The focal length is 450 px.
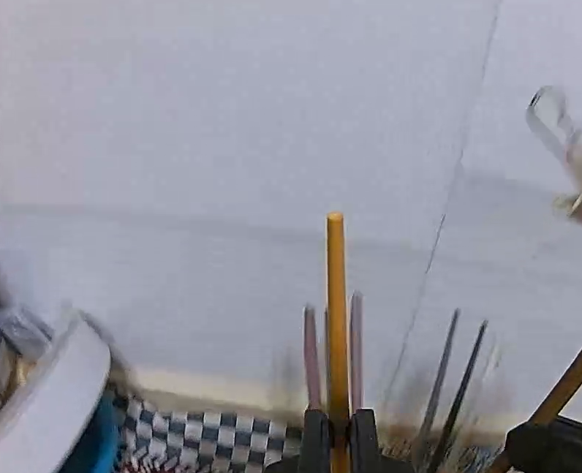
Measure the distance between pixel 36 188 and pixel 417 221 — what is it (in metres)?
0.276

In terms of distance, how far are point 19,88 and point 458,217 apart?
1.031 ft

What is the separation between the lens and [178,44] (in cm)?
24.5

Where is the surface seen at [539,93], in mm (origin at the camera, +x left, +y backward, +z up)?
(-142, -227, 90)

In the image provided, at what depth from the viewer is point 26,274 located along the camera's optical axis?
344 mm

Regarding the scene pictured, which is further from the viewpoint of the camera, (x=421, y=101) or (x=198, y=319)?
(x=198, y=319)

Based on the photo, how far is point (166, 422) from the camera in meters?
0.358

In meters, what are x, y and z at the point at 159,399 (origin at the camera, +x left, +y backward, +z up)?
(0.121, -0.370, -0.140)

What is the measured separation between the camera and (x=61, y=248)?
1.070 ft

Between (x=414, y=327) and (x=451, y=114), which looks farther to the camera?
(x=414, y=327)

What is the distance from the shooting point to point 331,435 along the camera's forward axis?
0.111 m

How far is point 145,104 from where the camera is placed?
0.265m

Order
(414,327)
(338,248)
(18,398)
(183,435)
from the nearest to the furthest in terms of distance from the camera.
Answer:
1. (338,248)
2. (18,398)
3. (414,327)
4. (183,435)

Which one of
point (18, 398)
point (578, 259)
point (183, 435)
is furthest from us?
point (183, 435)

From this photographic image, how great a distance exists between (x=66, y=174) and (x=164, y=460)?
0.249 meters

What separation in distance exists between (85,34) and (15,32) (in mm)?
61

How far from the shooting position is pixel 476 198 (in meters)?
0.266

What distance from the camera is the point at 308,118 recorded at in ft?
0.847

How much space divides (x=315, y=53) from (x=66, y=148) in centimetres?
17.9

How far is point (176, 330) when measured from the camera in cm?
35.2

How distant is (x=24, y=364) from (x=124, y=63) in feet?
0.777

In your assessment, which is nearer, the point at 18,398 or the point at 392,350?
the point at 18,398

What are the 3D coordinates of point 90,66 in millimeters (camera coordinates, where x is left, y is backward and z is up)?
(129, -255, 112)
